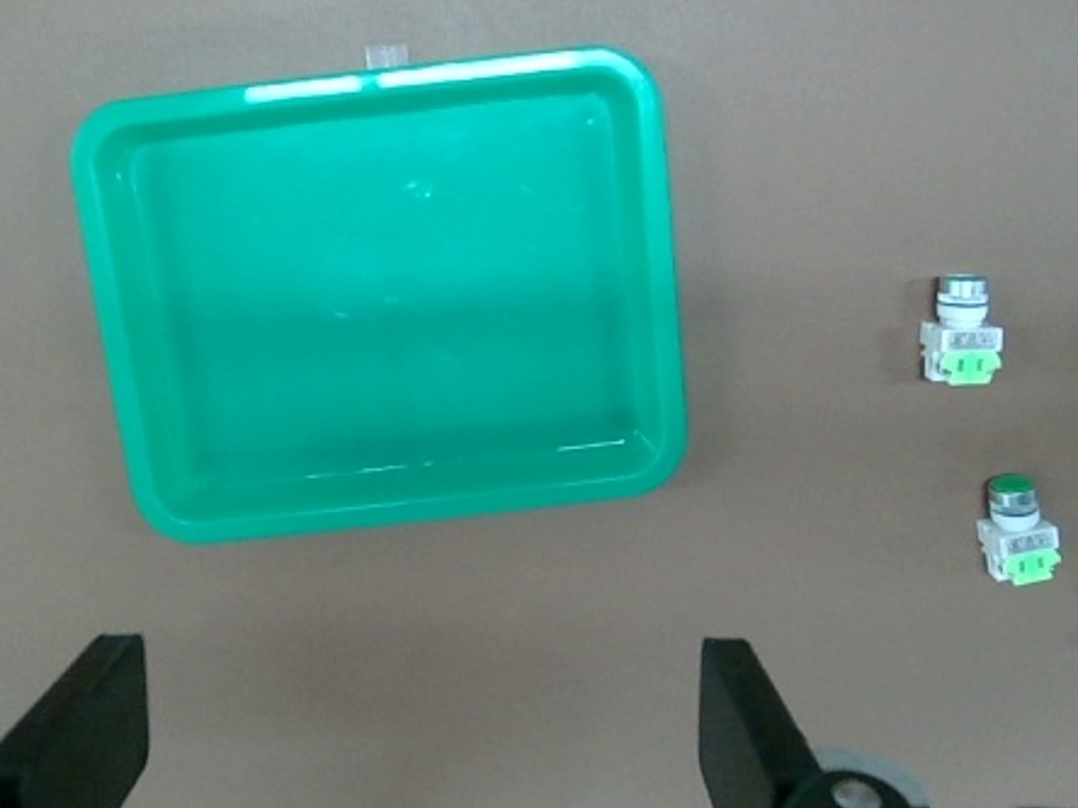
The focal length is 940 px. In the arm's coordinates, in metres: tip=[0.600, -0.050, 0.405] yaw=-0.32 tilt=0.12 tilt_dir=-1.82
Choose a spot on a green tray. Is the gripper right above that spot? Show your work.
Green tray: pixel (389, 287)
Where the gripper would land: (462, 268)
Offset right in the image ≈ -0.045 m
Offset up in the image ≈ -0.012 m
Image right, in the arm's axes = (cos(yaw), sin(yaw)) = (cos(-0.32), sin(-0.32)) = (0.949, -0.315)
Image up, in the arm's axes = (-sin(yaw), cos(yaw)) = (0.315, 0.949)
Move = offset right * image right + offset up * image up = -0.045 * (0.949, -0.315) + (-0.012) * (0.315, 0.949) = (-0.046, 0.003) m
New position = tip + move = (0.600, -0.050) + (-0.046, 0.003) = (0.554, -0.047) m
Distance to move = sqrt((-0.046)^2 + 0.003^2) = 0.046 m
Lined up (within 0.02 m)? 0.046 >= 0.02, so no
